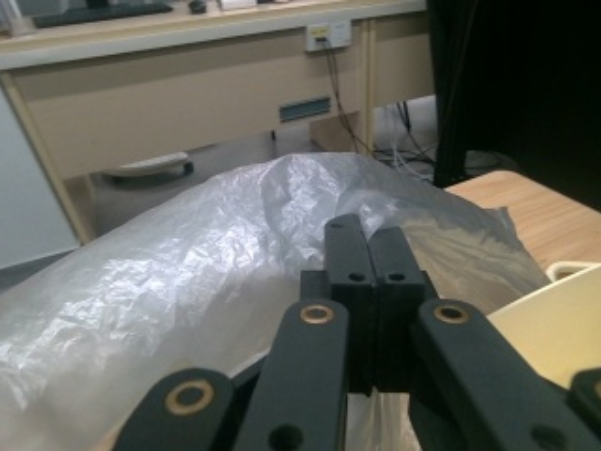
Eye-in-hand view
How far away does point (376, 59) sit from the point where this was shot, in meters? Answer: About 1.54 m.
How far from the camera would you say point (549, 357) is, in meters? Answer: About 0.25 m.
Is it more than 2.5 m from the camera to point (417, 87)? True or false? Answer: False.
